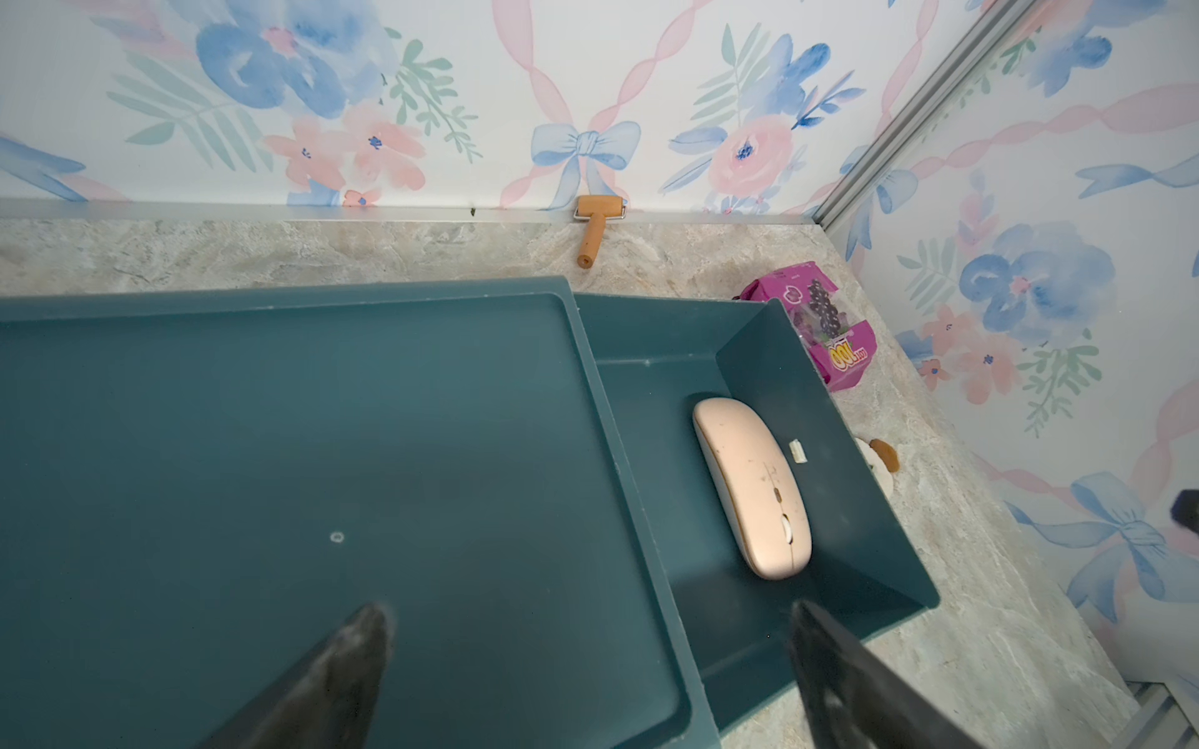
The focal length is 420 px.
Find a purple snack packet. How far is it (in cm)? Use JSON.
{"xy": [843, 344], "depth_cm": 50.9}
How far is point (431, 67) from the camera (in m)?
0.400
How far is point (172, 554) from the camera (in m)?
0.114
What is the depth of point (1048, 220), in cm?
53.3
